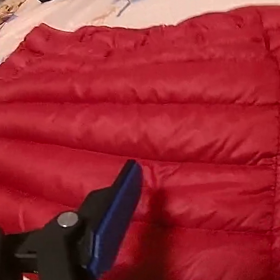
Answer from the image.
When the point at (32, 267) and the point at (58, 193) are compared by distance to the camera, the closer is the point at (32, 267).
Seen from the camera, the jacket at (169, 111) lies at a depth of 6 in.
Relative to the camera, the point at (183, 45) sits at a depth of 8 in.
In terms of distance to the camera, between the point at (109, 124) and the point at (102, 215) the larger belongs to the point at (109, 124).
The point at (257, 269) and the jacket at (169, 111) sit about 4 in from each other.
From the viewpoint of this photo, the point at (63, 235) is 3 in away.
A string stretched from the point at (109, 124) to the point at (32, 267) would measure 4 in.
